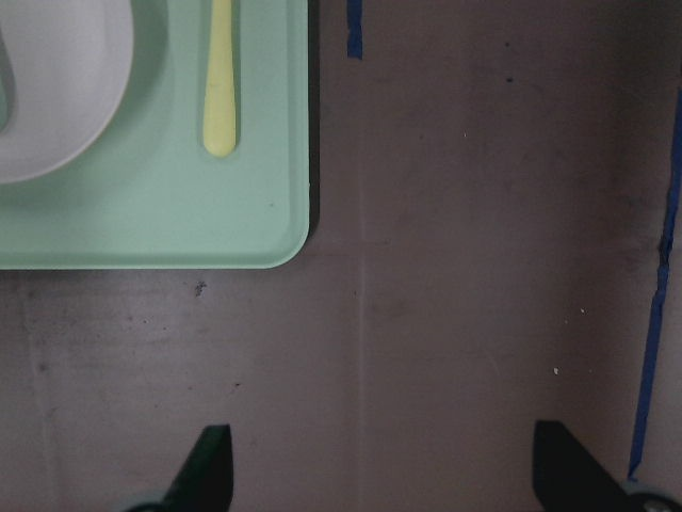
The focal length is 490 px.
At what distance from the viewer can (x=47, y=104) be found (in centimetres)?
33.7

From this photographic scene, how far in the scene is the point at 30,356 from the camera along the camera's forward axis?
1.236 feet

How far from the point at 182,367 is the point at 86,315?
0.267ft

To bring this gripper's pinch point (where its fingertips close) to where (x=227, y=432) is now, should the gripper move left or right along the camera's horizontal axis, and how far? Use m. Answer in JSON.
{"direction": "left", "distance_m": 0.045}

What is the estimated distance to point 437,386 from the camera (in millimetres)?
395

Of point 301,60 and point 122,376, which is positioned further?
point 122,376

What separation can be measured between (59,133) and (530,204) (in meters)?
0.341

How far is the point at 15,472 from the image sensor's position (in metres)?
0.398

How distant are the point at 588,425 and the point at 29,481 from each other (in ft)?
1.520

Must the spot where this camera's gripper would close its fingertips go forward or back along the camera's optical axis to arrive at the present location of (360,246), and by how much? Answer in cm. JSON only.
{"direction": "forward", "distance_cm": 20.9}

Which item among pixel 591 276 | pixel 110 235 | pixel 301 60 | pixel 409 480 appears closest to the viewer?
pixel 301 60

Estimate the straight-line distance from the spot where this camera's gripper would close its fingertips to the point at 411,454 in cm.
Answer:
27.3

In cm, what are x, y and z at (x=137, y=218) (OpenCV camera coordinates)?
(-15.2, -2.5, 35.6)

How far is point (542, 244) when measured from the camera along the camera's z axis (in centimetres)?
37.4

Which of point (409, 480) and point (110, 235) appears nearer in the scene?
point (110, 235)

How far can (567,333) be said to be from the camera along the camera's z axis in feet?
1.279

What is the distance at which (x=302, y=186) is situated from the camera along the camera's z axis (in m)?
0.355

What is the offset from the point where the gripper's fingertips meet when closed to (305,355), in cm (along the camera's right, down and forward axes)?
(-4.4, 2.1, 22.6)

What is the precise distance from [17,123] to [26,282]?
0.115m

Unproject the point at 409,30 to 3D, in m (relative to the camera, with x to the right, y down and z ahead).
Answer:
(0.043, -0.152, 0.337)

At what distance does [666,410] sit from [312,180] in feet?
1.142

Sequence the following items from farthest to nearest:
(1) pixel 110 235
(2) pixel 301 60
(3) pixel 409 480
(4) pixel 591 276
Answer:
1. (3) pixel 409 480
2. (4) pixel 591 276
3. (1) pixel 110 235
4. (2) pixel 301 60

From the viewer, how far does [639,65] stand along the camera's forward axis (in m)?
0.348

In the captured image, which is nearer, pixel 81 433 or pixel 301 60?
pixel 301 60

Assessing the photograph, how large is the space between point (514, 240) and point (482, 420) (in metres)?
0.151

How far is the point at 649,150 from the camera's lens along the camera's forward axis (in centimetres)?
36.2

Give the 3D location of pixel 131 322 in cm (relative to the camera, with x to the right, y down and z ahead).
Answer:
(-16.4, 5.3, 37.4)
